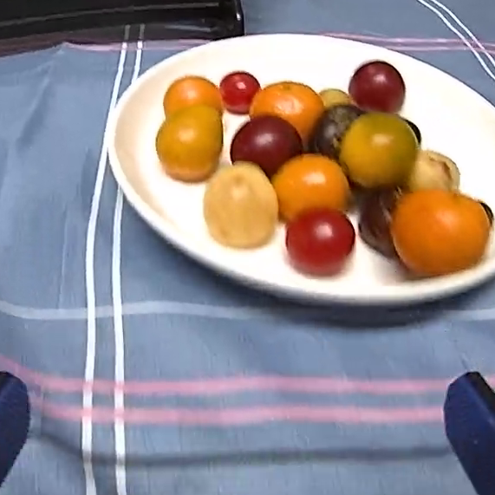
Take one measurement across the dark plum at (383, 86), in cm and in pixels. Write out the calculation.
Physical size ≈ 3.8 cm
Edge pixels: (349, 84), (405, 88)
Size in pixels = √((405 − 349)² + (88 − 84)²) = 56 px
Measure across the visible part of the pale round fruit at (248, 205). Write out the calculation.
Physical size ≈ 3.6 cm
Edge pixels: (203, 205), (278, 205)
Size in pixels = 278 − 203 = 75 px
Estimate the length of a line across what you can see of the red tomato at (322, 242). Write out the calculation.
Physical size ≈ 3.2 cm
Edge pixels: (285, 242), (354, 242)
Size in pixels = 354 − 285 = 69 px
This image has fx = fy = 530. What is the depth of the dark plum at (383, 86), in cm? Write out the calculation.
Depth = focal length × physical size / size in pixels = 530 × 3.8 / 56 = 36.0 cm
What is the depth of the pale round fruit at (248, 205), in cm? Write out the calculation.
Depth = focal length × physical size / size in pixels = 530 × 3.6 / 75 = 25.4 cm
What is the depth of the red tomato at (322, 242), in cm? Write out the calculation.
Depth = focal length × physical size / size in pixels = 530 × 3.2 / 69 = 24.6 cm
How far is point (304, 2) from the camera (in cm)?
49.1
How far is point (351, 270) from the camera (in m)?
0.257
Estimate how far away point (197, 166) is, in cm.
28.8
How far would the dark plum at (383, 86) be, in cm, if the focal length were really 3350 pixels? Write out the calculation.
Depth = focal length × physical size / size in pixels = 3350 × 3.8 / 56 = 227.3 cm
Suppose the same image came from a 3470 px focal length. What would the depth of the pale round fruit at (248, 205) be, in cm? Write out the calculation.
Depth = focal length × physical size / size in pixels = 3470 × 3.6 / 75 = 166.6 cm
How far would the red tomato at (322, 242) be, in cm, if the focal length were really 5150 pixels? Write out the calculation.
Depth = focal length × physical size / size in pixels = 5150 × 3.2 / 69 = 238.8 cm
